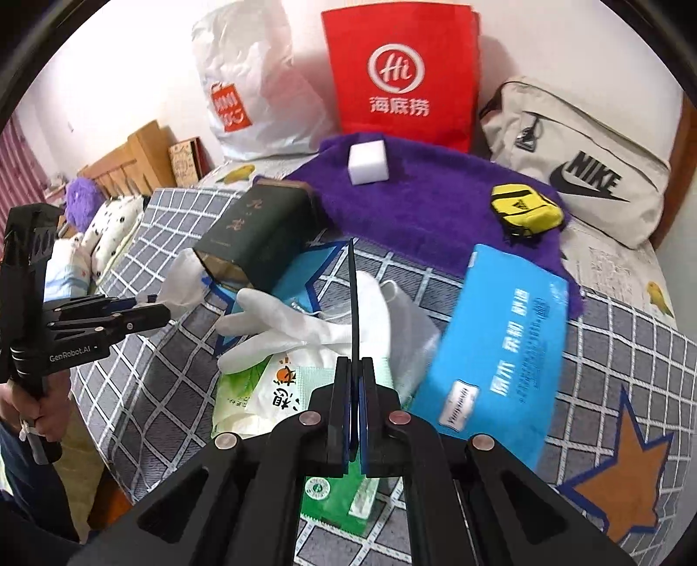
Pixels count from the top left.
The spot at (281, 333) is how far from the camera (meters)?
approximately 0.190 m

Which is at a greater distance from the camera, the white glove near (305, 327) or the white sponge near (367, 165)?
the white sponge

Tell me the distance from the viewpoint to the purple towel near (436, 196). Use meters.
approximately 0.319 m

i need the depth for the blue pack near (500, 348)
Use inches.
approximately 5.6 in

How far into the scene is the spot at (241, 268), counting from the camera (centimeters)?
approximately 21.0 cm

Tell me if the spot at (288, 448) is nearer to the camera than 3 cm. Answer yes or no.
no

